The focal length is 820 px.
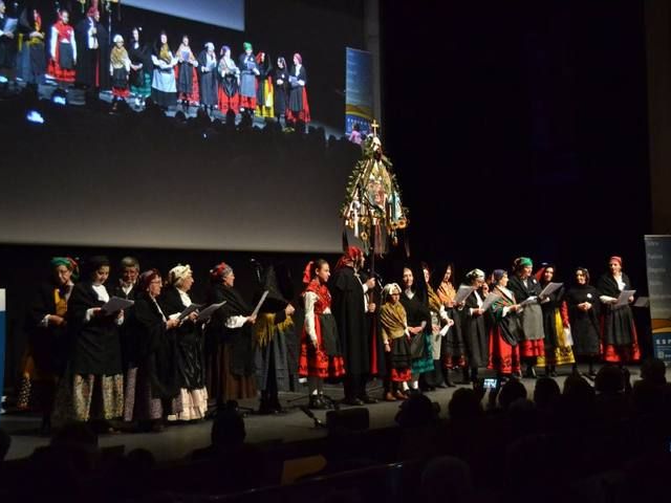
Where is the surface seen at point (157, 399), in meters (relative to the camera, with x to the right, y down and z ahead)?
(-1.25, 1.05, 5.78)

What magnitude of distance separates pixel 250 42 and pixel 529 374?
470 centimetres

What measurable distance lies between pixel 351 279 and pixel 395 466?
483cm

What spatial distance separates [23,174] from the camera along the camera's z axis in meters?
6.93

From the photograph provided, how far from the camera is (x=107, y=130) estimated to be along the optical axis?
7.43m

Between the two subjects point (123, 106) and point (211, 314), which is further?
point (123, 106)

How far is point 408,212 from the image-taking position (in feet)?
33.1

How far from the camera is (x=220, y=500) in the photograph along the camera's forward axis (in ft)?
5.97

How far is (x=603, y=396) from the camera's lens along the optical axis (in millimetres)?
3695

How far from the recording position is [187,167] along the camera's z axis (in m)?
7.98

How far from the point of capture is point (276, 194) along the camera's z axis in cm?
874

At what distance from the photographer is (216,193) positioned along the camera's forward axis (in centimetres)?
819

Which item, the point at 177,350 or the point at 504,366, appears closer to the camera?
the point at 177,350

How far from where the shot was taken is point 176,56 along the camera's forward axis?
7.73 metres

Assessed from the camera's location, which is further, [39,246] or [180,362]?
[39,246]

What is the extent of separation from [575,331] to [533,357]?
0.56m

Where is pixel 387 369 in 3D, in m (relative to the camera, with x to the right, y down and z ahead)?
(0.46, 1.05, 7.28)

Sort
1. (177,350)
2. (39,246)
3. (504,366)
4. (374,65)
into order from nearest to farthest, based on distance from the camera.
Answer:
(177,350), (39,246), (504,366), (374,65)

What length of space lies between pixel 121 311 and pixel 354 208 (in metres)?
4.16

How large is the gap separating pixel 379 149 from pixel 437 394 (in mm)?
3085

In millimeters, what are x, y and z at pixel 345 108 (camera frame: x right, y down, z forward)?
(116, -1657, 9468)

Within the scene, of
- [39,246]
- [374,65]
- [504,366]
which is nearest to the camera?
[39,246]

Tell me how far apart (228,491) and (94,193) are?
5467mm
